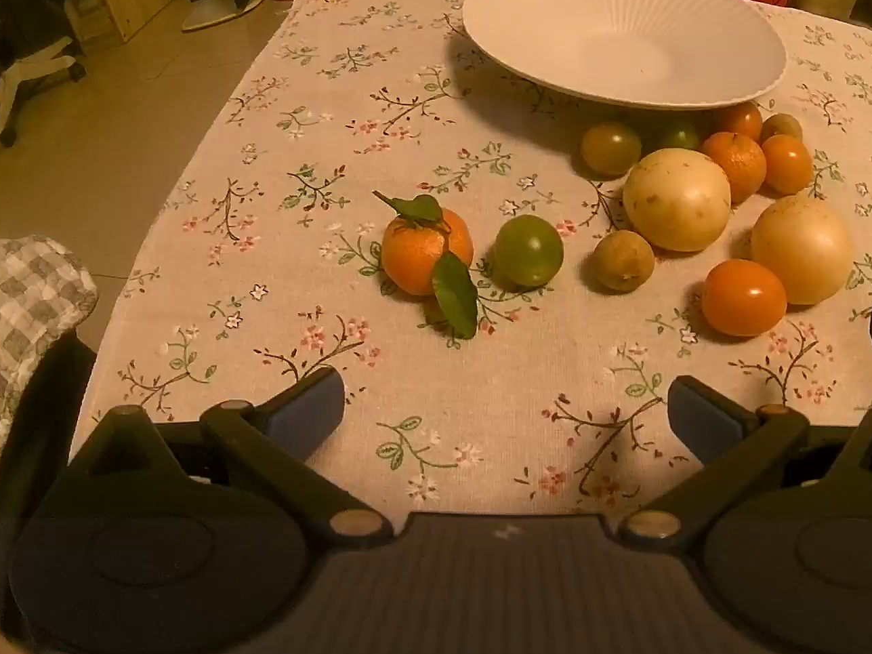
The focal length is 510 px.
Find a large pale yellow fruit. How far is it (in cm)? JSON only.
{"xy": [677, 205], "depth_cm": 20.8}
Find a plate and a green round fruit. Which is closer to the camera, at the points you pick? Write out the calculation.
Plate: at (621, 30), depth ≈ 34.0 cm
Green round fruit: at (527, 251), depth ≈ 20.6 cm
Depths: 20.6 < 34.0
Closer: green round fruit
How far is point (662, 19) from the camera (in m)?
0.34
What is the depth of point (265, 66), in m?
0.34
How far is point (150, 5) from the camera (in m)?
1.25
